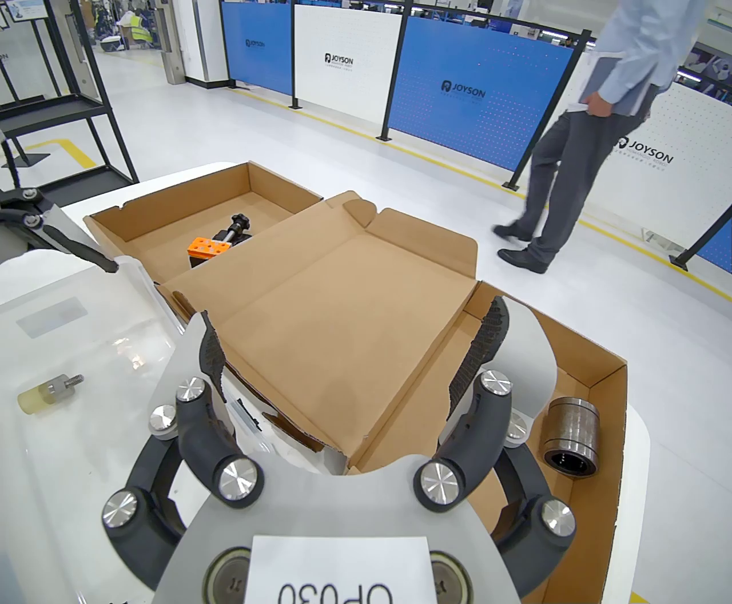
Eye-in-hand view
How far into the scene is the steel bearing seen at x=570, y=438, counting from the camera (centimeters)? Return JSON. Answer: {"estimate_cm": 27.1}
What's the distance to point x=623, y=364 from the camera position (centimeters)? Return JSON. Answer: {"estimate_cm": 33.0}
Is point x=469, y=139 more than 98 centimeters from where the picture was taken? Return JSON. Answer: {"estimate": true}
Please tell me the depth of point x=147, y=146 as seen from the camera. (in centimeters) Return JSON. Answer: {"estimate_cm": 235.6}
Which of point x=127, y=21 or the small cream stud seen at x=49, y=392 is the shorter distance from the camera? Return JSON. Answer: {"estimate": "small cream stud seen at x=49, y=392"}
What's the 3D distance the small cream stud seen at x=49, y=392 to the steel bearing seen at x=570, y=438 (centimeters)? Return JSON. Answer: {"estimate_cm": 56.4}
